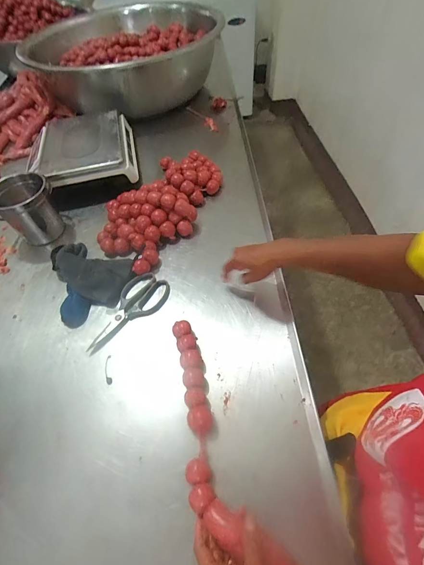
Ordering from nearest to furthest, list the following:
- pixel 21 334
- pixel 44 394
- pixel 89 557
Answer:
1. pixel 89 557
2. pixel 44 394
3. pixel 21 334

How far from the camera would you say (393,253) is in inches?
16.51

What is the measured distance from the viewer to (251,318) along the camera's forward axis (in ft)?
1.92

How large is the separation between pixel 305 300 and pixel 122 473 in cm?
122.2

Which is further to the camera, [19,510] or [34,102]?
[34,102]

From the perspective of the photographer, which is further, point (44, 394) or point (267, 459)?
point (44, 394)

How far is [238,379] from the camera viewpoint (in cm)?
52.5

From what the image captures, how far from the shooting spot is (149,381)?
52.9 cm

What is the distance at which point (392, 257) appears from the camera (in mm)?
422

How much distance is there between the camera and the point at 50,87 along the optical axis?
1.02 meters

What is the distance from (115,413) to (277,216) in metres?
1.75

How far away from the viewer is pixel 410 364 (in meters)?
1.28

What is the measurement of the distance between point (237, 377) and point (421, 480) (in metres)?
0.32

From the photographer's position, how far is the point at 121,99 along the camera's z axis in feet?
3.42

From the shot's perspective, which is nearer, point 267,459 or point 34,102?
point 267,459

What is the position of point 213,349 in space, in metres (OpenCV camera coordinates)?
(0.004, 0.125, 0.555)

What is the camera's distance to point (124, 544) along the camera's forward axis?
40.6 cm

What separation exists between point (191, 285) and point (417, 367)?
3.788ft

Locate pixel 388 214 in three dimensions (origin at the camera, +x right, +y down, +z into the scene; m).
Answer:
(0.970, -0.371, 1.630)

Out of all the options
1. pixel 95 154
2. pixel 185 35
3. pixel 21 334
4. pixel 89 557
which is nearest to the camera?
pixel 89 557

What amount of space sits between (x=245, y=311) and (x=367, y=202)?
1.38 metres

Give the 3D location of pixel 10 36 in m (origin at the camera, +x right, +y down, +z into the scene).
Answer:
(-0.841, -1.030, 1.244)

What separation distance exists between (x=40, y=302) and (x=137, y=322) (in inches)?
9.28
